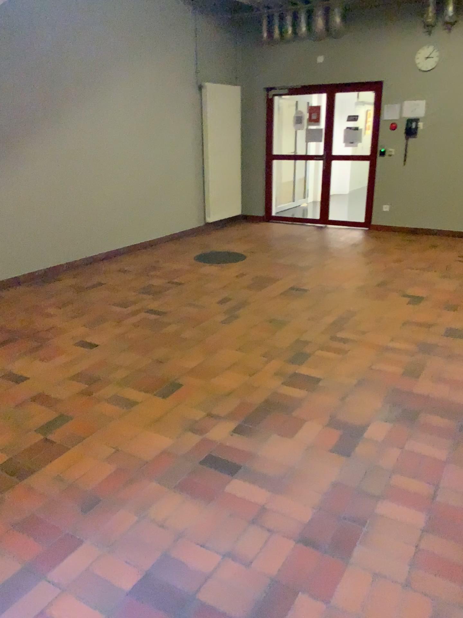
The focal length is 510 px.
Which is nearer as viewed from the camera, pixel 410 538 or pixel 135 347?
pixel 410 538

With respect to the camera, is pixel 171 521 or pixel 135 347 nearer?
pixel 171 521

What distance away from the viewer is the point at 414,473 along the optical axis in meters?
2.35

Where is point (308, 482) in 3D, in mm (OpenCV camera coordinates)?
(352, 813, 2303)

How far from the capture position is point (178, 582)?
179cm

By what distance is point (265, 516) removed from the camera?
82.5 inches

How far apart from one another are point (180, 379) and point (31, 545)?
4.78 feet

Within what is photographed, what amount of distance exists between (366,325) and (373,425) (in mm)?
1481

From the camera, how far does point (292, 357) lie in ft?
11.8

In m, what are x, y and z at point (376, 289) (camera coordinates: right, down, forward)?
(1.42, -0.12, 4.98)

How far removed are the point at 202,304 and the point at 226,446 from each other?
2223mm

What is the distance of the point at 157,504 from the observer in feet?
7.12

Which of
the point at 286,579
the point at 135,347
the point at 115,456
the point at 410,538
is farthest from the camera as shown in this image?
the point at 135,347

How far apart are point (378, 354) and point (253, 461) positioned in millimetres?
1532

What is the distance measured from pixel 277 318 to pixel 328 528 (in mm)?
2392

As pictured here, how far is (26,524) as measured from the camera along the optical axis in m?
2.07

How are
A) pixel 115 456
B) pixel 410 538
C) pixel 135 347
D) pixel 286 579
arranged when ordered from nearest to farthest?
pixel 286 579, pixel 410 538, pixel 115 456, pixel 135 347

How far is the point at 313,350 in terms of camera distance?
3.69 meters

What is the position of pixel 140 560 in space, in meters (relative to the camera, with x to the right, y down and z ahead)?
(-0.33, 0.95, 1.89)

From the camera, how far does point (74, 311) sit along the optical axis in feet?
14.9

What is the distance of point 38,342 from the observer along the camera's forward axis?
3.88m

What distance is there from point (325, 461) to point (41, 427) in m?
1.51
